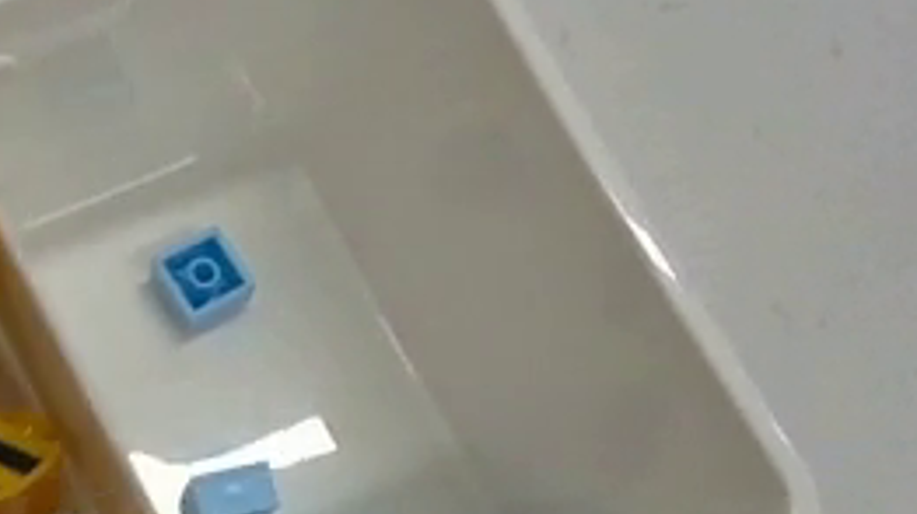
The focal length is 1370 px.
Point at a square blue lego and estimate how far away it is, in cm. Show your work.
Location: (201, 277)
Edges: (162, 302), (241, 263)
Apparent span = sqrt((241 - 162)**2 + (302 - 263)**2) = 88 px
Real span ~ 1.9 cm
Depth = focal length * real span / apparent span = 1370 * 1.9 / 88 = 29.6 cm
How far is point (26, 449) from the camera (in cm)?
24.6
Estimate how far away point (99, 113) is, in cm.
25.3
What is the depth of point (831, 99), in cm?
35.4
